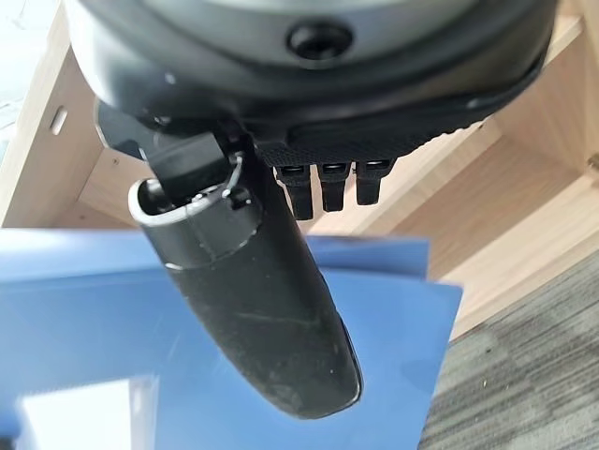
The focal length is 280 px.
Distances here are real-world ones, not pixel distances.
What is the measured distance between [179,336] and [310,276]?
0.382 ft

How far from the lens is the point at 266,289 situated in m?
0.06

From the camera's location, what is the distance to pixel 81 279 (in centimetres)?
11.8

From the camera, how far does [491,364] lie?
601mm

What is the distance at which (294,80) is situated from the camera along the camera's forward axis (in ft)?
0.15

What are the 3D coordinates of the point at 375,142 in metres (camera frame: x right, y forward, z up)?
(0.017, 0.065, 0.021)

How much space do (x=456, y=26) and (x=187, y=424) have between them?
0.723ft

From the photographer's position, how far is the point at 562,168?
52.2 centimetres

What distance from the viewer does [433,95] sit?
0.05m

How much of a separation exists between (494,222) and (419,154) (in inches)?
12.55

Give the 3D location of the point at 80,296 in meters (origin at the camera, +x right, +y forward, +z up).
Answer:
(-0.094, 0.122, -0.026)

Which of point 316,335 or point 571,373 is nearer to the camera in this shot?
point 316,335

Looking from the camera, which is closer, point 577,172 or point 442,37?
point 442,37

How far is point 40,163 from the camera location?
0.31m

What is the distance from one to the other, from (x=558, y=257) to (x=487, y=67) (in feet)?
2.14

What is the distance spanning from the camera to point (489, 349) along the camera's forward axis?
61.4cm

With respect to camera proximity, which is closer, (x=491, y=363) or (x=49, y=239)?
(x=49, y=239)

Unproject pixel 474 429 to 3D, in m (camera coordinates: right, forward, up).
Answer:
(0.353, 0.575, -0.391)

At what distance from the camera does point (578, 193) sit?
50.6cm

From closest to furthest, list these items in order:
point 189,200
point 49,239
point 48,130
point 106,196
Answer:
point 189,200
point 49,239
point 48,130
point 106,196

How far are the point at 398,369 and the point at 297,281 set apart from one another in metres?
0.18

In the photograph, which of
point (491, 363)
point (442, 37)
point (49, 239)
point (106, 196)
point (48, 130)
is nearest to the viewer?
point (442, 37)

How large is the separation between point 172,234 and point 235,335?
0.096 feet
